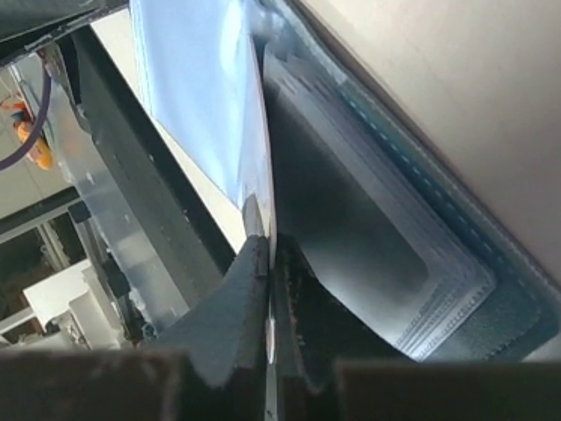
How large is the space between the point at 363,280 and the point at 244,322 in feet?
0.161

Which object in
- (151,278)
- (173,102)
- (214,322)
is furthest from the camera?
(151,278)

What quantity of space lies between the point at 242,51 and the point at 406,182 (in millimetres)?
55

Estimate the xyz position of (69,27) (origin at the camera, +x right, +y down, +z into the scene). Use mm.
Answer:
(-73, -64, 200)

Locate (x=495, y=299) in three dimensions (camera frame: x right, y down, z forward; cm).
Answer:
(3.8, 1.6, 10.4)

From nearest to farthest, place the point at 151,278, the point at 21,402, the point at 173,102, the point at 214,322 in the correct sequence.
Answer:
the point at 21,402
the point at 214,322
the point at 173,102
the point at 151,278

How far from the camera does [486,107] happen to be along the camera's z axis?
0.299 ft

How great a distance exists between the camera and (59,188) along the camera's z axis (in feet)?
7.103

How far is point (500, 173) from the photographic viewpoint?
95 millimetres

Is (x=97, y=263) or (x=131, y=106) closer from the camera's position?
(x=131, y=106)

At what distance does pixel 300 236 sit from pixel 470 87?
0.068 meters

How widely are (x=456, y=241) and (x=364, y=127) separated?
0.028 metres

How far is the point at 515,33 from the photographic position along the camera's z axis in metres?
0.080

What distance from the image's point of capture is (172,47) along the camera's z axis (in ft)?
0.573

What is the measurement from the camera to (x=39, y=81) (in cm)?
64.0

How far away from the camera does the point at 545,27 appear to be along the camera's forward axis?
0.246 ft

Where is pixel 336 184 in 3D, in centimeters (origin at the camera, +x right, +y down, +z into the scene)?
(1.2, -0.6, 12.4)

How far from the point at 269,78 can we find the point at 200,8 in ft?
0.118

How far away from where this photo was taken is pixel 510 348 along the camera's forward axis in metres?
0.105

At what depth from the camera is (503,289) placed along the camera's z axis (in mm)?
101

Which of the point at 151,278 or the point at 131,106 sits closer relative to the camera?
the point at 131,106

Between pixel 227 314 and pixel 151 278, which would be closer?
pixel 227 314

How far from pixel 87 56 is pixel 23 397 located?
34.4 centimetres
